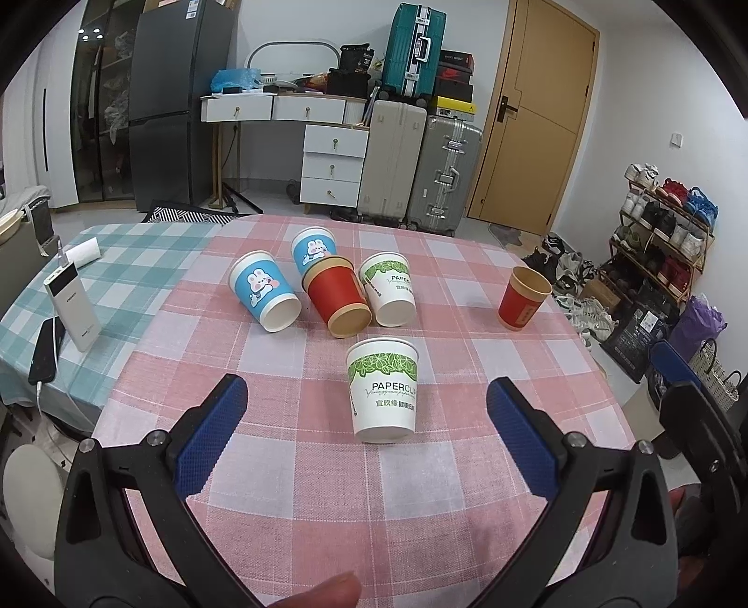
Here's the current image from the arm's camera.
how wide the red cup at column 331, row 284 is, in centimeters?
6.0 centimetres

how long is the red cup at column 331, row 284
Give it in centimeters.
10.1 centimetres

